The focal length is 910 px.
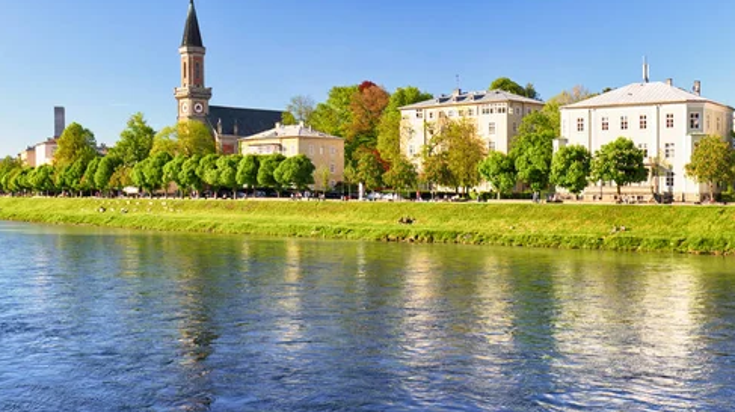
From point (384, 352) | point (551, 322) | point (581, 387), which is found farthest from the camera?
point (551, 322)

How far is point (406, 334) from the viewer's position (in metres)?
28.5

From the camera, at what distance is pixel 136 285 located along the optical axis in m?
40.7

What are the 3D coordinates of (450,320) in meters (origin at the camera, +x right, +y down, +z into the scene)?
(2.80, 3.87, 30.78)

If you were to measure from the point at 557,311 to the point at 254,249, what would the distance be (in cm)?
3210

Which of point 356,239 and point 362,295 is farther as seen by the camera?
point 356,239

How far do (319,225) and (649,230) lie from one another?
27.8m

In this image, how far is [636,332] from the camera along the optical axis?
28531mm

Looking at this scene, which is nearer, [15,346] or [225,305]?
[15,346]

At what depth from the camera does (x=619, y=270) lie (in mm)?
46426

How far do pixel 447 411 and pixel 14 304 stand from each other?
21.3 m

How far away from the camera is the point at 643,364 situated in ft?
79.0

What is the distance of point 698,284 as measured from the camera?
132 feet

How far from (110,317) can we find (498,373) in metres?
15.0

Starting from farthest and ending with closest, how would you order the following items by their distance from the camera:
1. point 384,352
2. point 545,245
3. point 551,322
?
point 545,245
point 551,322
point 384,352

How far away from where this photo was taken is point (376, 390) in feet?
70.6

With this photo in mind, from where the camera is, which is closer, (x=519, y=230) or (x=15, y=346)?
(x=15, y=346)

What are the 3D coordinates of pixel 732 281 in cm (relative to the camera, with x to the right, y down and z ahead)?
(1651, 341, 4126)

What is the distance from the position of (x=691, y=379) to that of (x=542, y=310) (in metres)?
10.6

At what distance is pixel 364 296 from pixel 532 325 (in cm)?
892

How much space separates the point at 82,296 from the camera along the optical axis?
37100 millimetres

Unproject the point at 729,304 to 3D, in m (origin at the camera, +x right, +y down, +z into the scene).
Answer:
(13.54, 3.67, 34.12)

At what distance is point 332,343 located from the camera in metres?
27.0
